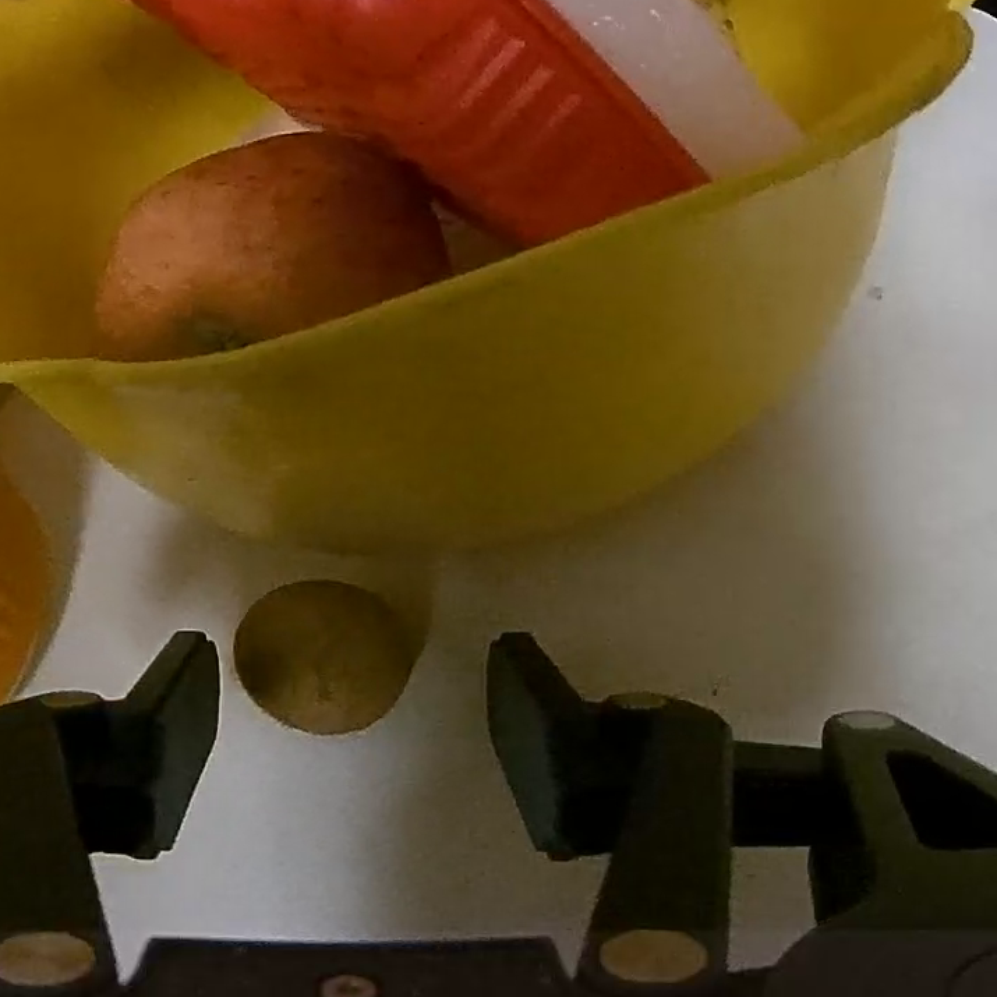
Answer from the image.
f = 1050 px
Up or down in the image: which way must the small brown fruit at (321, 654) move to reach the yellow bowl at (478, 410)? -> Up
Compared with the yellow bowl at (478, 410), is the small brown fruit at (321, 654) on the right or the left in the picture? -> Left
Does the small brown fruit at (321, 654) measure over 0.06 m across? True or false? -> False
